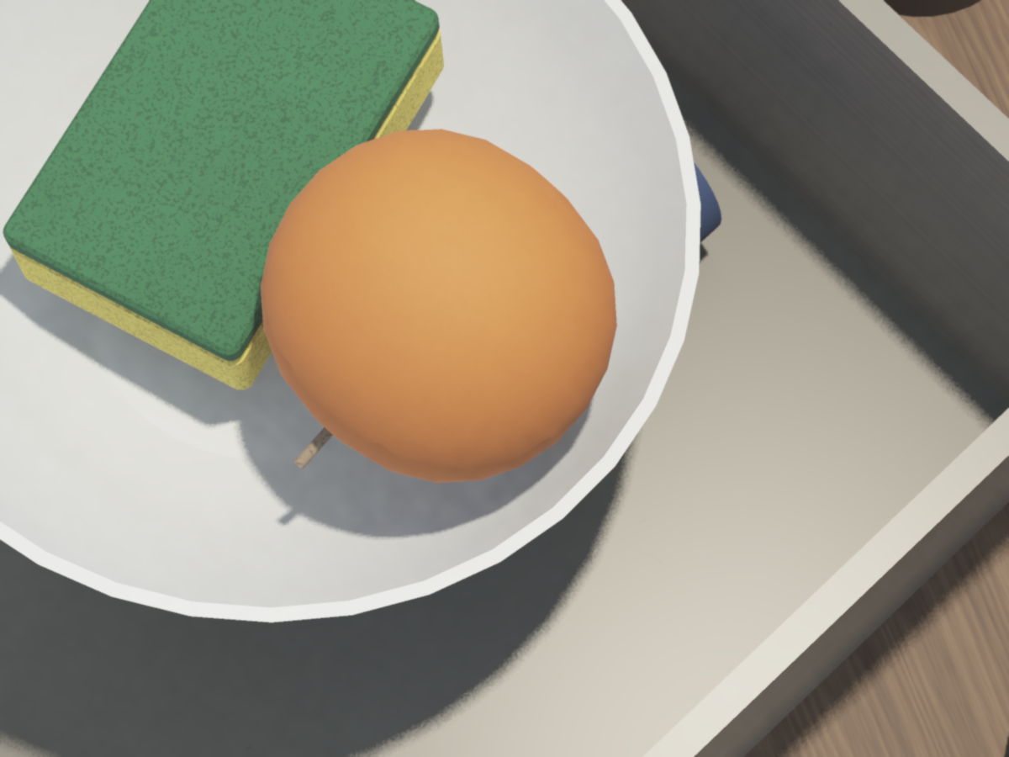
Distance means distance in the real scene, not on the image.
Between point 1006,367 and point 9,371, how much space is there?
0.783 feet

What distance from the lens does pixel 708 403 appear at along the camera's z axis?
2.372ft

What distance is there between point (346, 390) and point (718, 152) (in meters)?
0.187

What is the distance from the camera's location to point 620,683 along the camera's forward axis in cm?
70.3

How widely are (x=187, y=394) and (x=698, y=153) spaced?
0.513 feet

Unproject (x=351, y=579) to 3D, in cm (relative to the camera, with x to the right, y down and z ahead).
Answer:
(-3.3, 4.3, 62.0)

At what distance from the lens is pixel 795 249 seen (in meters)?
0.735

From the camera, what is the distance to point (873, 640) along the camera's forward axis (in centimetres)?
70.9

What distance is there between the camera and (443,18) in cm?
68.2

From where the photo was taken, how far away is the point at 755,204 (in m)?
0.738

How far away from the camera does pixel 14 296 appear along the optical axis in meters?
0.663

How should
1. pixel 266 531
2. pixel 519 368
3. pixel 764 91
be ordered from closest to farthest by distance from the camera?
pixel 519 368
pixel 266 531
pixel 764 91

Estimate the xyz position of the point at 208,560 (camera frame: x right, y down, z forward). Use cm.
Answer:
(-6.4, 3.9, 63.1)

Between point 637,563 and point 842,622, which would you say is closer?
point 842,622

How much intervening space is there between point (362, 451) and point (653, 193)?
0.316 ft

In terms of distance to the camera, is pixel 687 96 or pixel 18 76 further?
pixel 687 96

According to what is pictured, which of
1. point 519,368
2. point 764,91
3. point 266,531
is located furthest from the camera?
point 764,91

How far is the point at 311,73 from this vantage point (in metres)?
0.642

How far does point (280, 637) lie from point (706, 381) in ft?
0.403

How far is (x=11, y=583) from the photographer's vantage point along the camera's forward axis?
710mm

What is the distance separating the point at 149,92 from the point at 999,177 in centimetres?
18.6

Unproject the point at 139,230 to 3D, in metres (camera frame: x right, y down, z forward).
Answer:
(-0.079, -0.032, 0.631)
